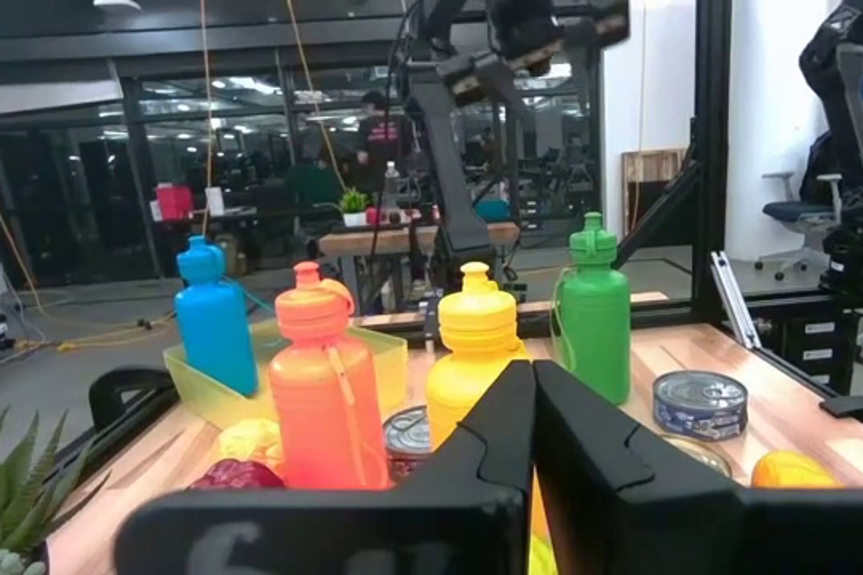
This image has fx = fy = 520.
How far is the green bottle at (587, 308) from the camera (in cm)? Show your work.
Real span ≈ 7.4 cm
Edges: (556, 308), (628, 308)
Span in pixels = 628 - 556 = 72 px
Distance from the camera = focal length * real span / span in pixels = 520 * 7.4 / 72 = 53.4 cm
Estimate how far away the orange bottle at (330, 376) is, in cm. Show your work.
Real span ≈ 6.9 cm
Edges: (270, 385), (373, 371)
Span in pixels = sqrt((373 - 270)^2 + (385 - 371)^2) = 104 px
Distance from the camera = focal length * real span / span in pixels = 520 * 6.9 / 104 = 34.5 cm
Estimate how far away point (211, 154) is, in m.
4.062
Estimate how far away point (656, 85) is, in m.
4.106
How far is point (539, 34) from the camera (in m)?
0.482
